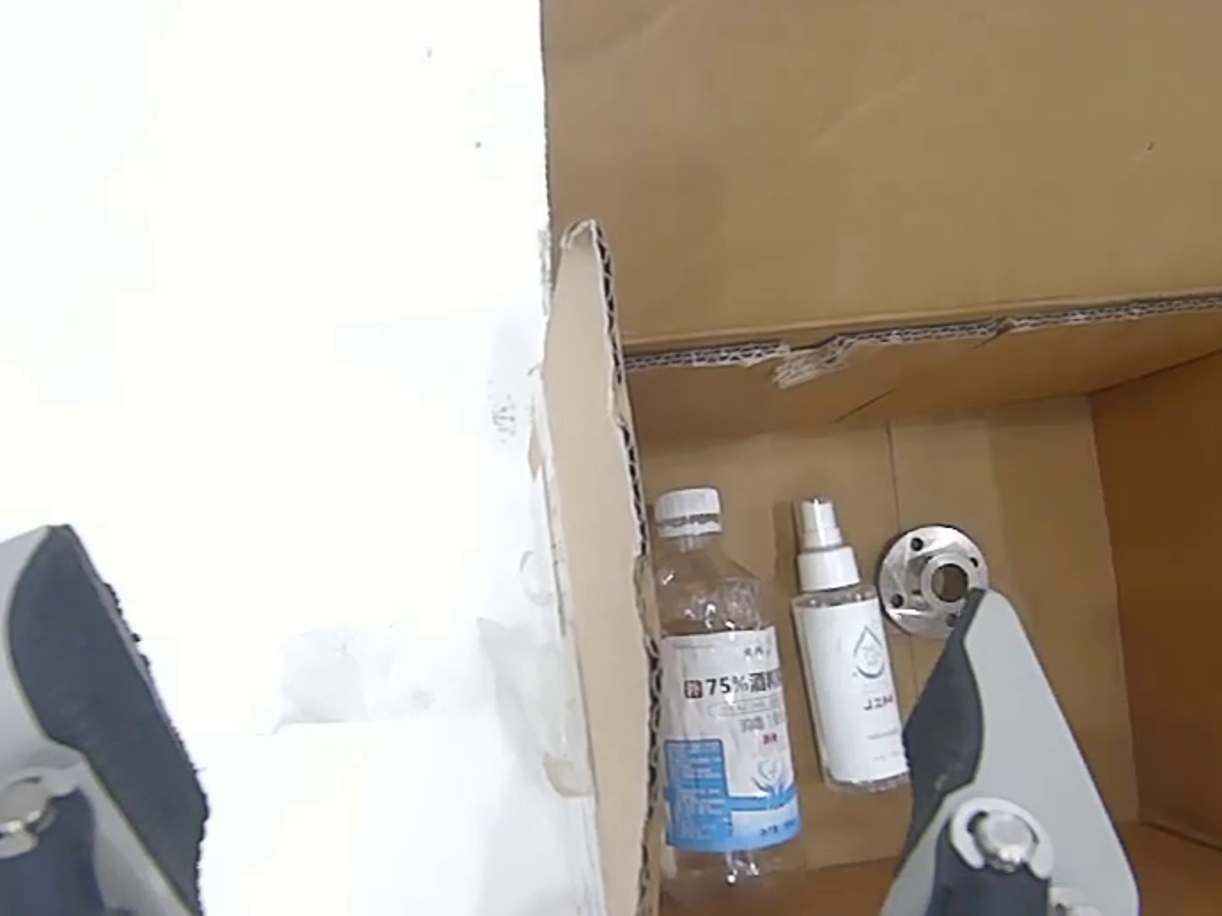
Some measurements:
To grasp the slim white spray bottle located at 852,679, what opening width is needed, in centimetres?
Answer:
That'd be about 4 centimetres.
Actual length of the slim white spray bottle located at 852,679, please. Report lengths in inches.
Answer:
Around 6 inches, longest side.
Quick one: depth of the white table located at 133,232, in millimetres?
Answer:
I'd say 415 millimetres.
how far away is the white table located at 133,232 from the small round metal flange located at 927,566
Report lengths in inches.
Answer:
They're about 17 inches apart.
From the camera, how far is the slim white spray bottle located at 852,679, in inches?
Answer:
The depth is 16 inches.
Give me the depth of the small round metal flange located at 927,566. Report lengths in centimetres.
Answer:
About 41 centimetres from the camera.
